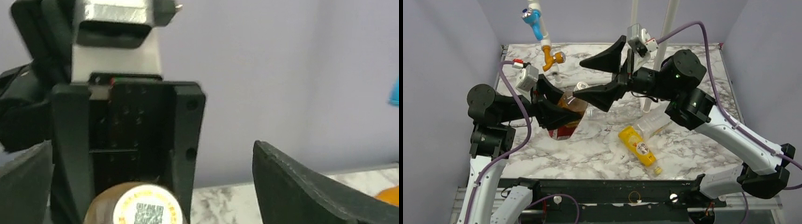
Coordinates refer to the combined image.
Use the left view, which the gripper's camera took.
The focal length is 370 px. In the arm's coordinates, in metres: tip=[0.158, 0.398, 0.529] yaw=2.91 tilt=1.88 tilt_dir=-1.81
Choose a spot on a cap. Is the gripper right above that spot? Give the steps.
Cap: pixel (146, 221)
Where the gripper would land: (155, 187)
Error right in the image: about -0.004 m
Error up in the image: about -0.014 m
Image right, in the arm's axes = (cos(yaw), sin(yaw)) = (cos(2.91), sin(2.91)) = (-0.973, 0.230)
Image up, in the arm's axes = (-sin(yaw), cos(yaw)) = (-0.230, -0.973)
Move = error right * image right + error up * image up = -0.004 * (-0.973, 0.230) + (-0.014) * (-0.230, -0.973) = (0.007, 0.013) m
Goal = tip + move = (0.158, 0.398) + (0.007, 0.013) = (0.165, 0.411) m
Length of the move = sqrt(0.007^2 + 0.013^2) = 0.015 m
Lined up (within 0.02 m)? 0.015 < 0.02, so yes
